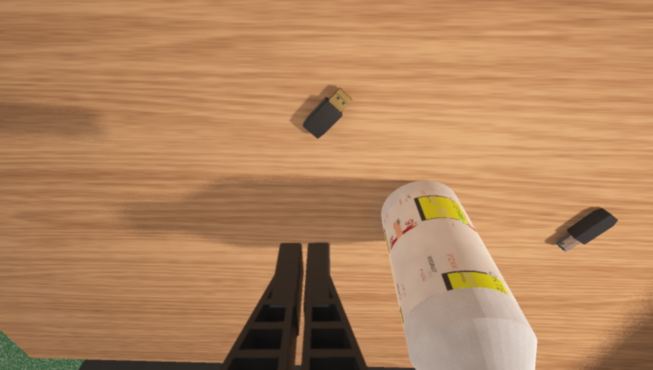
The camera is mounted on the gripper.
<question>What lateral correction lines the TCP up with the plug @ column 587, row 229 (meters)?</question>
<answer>right: 0.241</answer>
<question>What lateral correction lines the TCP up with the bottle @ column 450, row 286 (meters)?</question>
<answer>right: 0.079</answer>
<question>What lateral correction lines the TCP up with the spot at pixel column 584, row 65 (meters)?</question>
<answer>right: 0.182</answer>
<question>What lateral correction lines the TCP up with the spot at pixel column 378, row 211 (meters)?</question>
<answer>right: 0.057</answer>
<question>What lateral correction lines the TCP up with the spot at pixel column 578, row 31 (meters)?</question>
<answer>right: 0.169</answer>
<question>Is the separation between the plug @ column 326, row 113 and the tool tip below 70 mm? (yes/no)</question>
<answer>No</answer>
